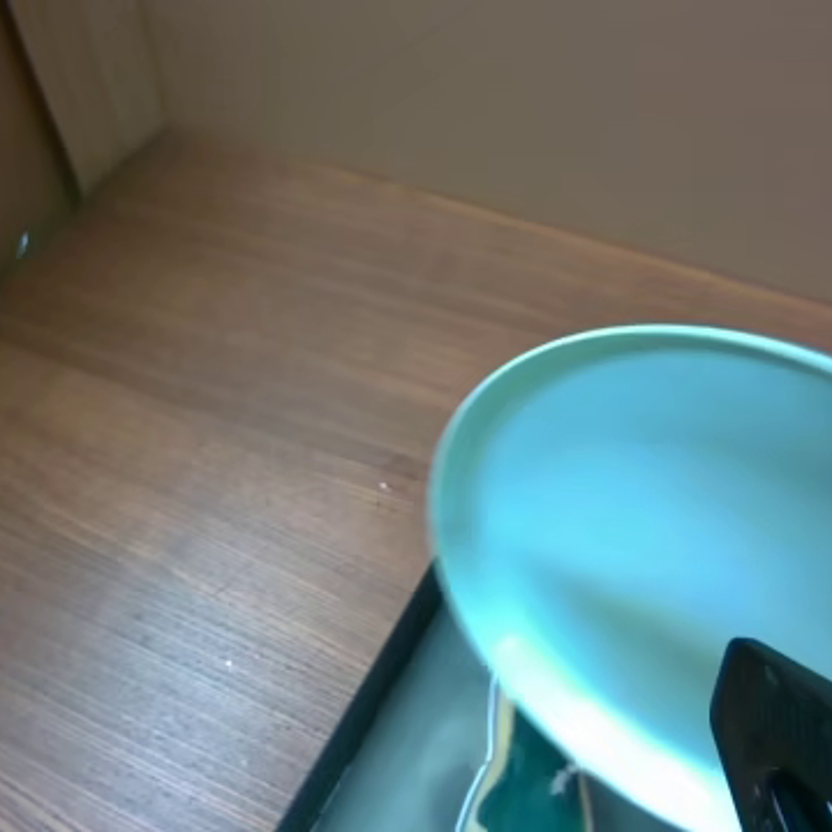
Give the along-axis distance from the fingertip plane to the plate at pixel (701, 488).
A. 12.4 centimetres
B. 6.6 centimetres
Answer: A.
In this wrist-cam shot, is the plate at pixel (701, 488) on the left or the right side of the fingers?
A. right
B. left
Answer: A.
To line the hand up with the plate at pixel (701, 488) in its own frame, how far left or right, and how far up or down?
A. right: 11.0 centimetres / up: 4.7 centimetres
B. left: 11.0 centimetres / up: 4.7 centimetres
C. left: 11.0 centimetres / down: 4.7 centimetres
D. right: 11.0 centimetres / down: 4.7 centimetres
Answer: D.
